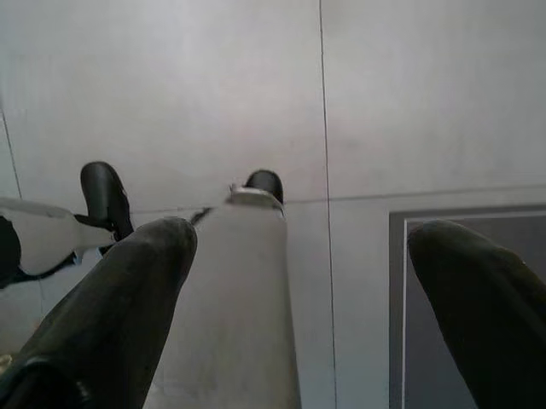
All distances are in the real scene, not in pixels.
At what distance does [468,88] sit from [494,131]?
0.289 ft

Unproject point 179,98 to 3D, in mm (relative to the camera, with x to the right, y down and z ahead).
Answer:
(-163, -177, 597)

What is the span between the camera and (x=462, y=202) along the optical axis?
0.609 m

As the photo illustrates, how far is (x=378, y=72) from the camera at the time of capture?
579mm

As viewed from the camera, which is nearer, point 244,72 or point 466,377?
point 466,377

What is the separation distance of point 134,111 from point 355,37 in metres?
0.397

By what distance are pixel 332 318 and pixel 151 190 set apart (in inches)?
16.33

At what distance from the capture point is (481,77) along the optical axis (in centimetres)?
57.5

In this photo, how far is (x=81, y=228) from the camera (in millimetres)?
530

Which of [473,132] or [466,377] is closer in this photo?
[466,377]

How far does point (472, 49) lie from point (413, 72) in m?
0.099

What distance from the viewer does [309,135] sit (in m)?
0.604

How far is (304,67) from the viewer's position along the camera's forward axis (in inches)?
22.88

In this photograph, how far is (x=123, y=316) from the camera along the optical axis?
6.1 cm

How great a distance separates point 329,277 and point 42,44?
64.3 cm

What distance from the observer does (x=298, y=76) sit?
584mm

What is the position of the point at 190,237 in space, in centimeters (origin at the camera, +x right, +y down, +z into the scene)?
(-2.5, 1.1, 10.2)

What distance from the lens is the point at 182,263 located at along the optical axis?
0.093 metres

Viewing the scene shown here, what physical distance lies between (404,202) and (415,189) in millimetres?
28

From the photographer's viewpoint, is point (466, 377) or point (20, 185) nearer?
point (466, 377)

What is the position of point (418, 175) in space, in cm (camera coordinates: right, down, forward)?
(25.5, -4.5, 60.6)
